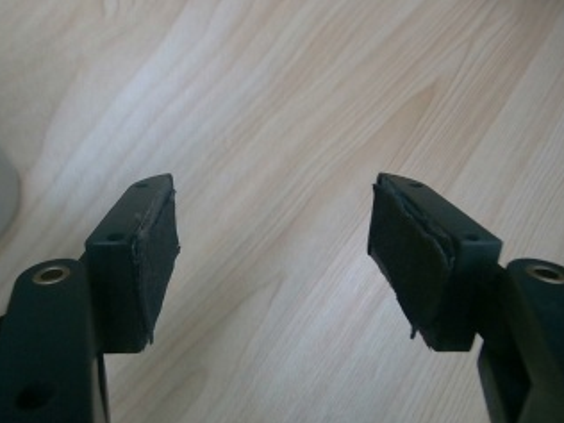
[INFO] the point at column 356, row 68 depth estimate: 21.8 centimetres
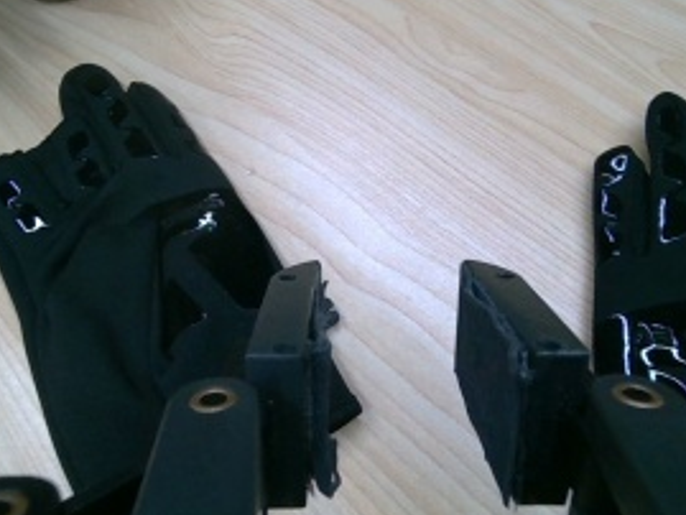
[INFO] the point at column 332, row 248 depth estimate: 22.6 centimetres
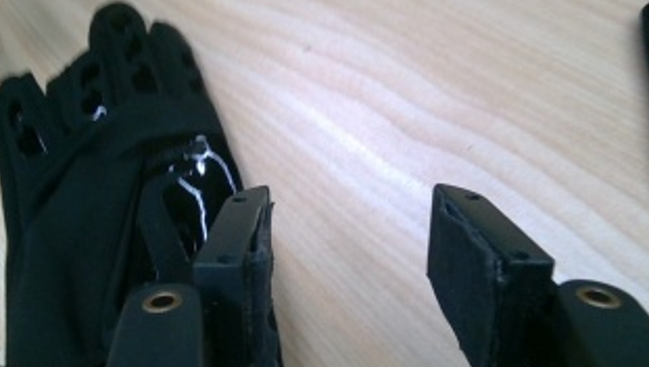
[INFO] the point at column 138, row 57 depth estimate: 20.9 centimetres
